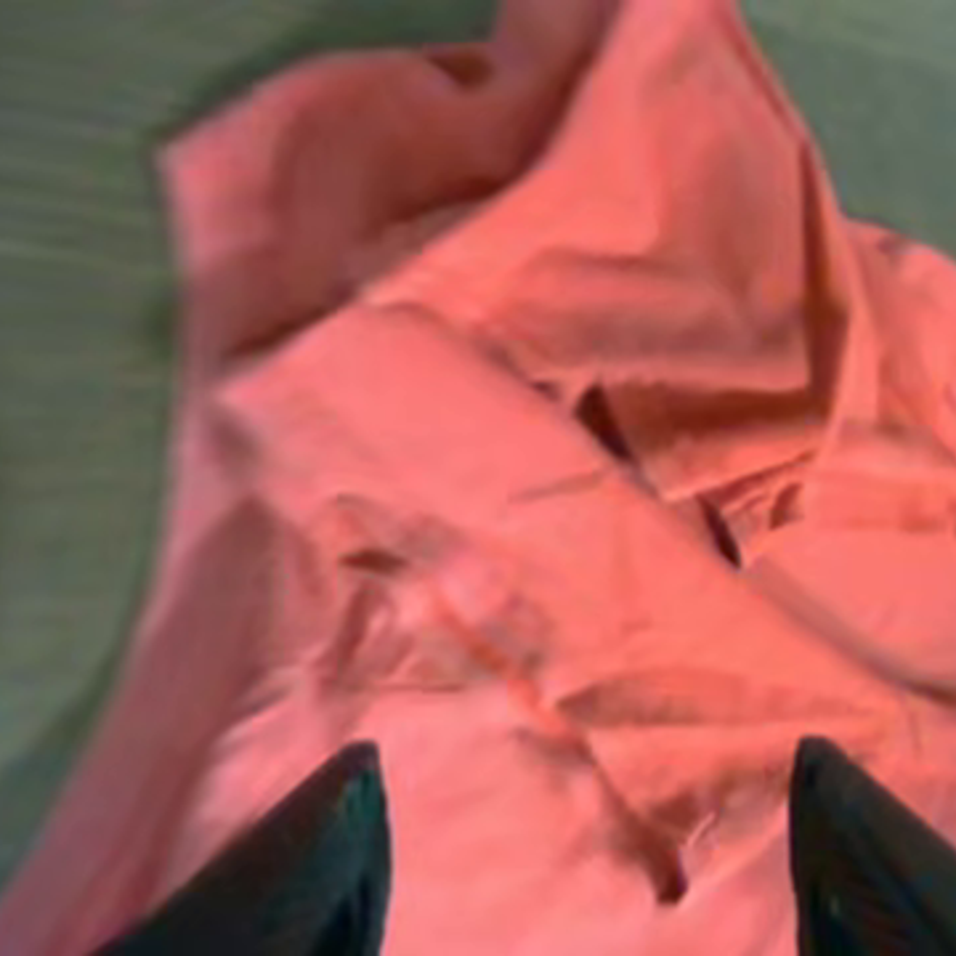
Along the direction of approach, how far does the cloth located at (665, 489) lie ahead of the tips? 13.8 centimeters
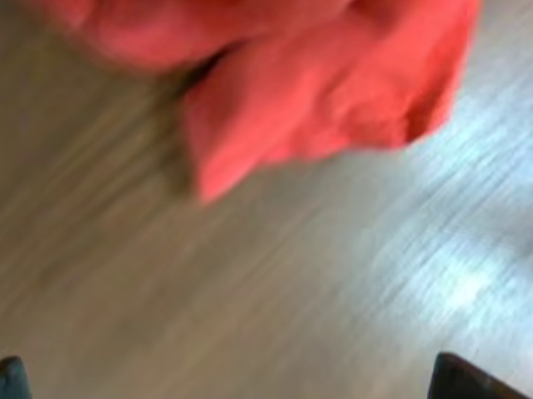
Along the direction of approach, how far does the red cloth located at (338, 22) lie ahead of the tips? 16.0 centimeters
